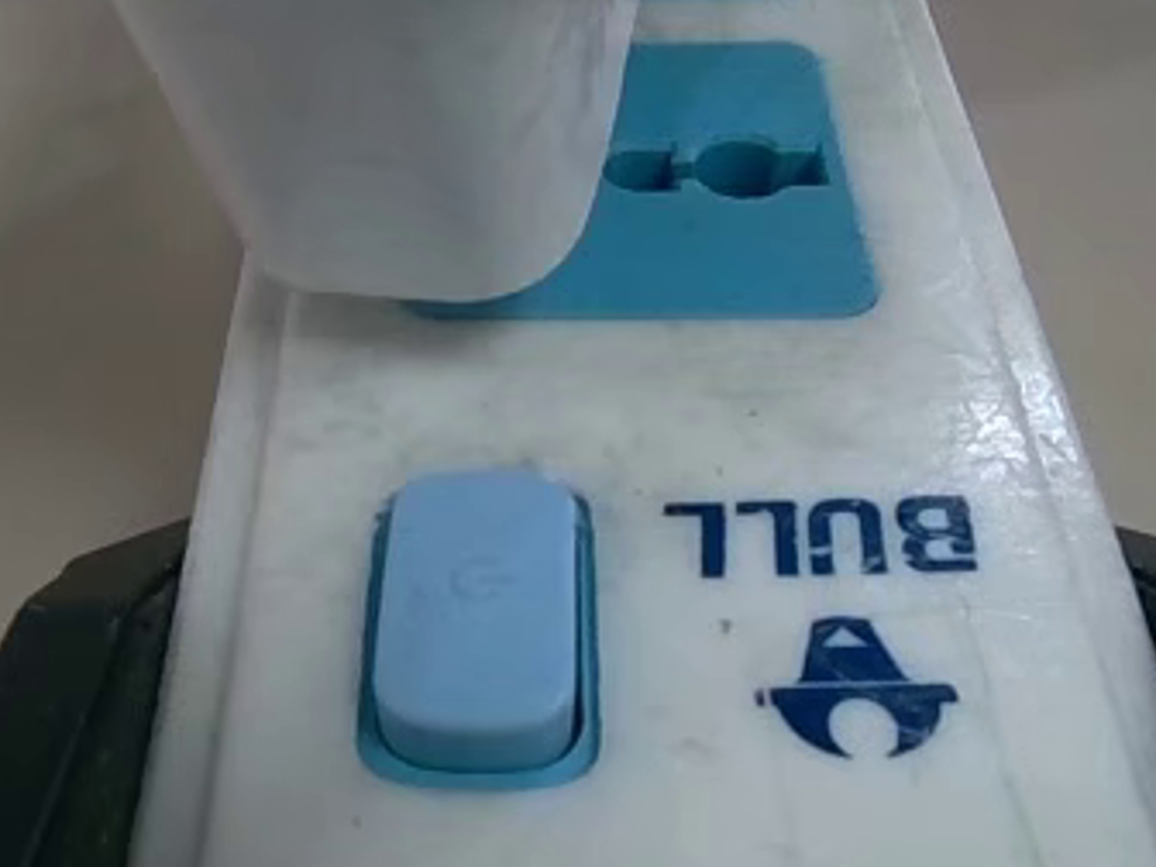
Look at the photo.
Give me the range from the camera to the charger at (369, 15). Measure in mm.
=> Approximately 63mm.
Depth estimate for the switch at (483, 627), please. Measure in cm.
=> Approximately 7.4cm.
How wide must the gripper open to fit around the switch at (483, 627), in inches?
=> Approximately 0.5in.
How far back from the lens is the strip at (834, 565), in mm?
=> Approximately 80mm.
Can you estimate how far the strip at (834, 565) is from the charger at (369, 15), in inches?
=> Approximately 1.6in.
